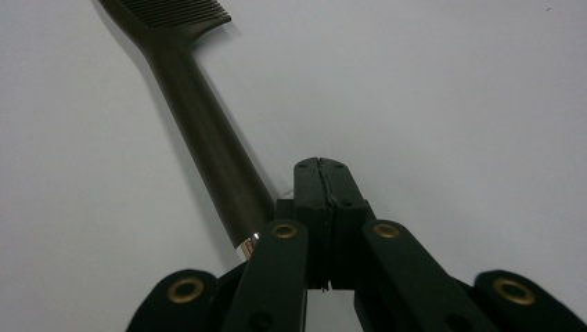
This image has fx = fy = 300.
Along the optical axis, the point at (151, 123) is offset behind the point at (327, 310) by 2.7 centimetres.
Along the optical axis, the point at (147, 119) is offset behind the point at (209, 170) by 3.9 centimetres.
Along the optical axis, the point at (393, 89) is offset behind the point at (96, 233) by 3.4 centimetres.
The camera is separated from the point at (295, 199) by 7.9 centimetres.
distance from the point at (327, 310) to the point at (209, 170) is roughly 6.1 centimetres
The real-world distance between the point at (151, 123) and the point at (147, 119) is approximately 0.3 centimetres.
